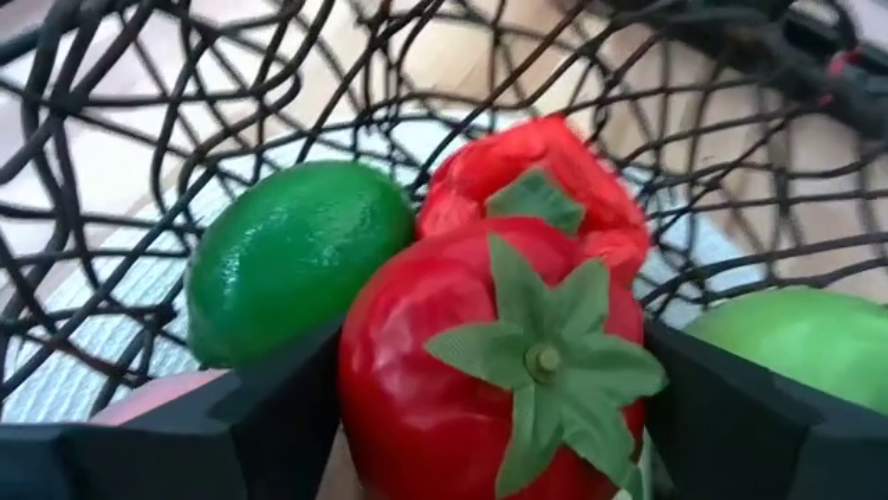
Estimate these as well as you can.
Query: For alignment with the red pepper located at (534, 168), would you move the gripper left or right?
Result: Right
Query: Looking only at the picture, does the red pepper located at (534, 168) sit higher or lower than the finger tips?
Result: Higher
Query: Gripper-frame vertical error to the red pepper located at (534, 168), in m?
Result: Up: 0.032 meters
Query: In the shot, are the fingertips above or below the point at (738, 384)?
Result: Above
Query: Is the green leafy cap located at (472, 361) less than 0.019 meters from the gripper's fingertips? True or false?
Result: False
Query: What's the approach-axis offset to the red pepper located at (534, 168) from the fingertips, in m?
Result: About 0.049 meters
